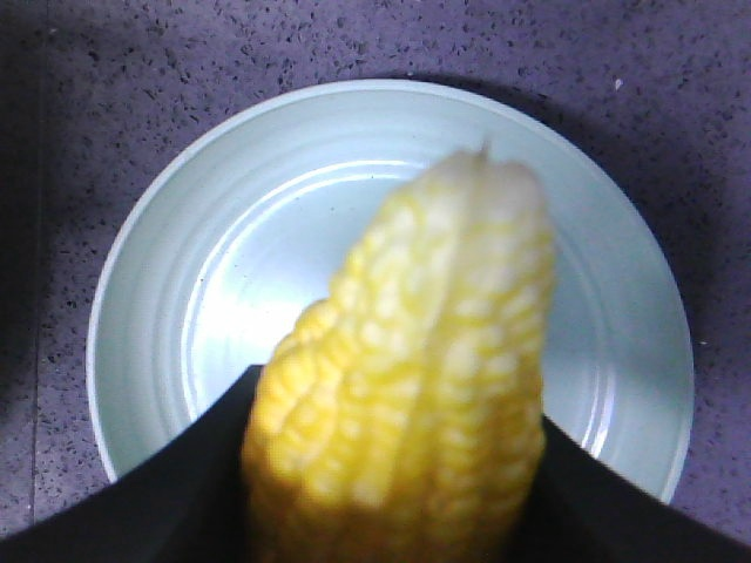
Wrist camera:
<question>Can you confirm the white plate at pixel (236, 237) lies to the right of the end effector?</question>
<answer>no</answer>
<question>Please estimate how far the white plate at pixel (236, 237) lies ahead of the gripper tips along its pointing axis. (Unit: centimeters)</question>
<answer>9.7 cm</answer>
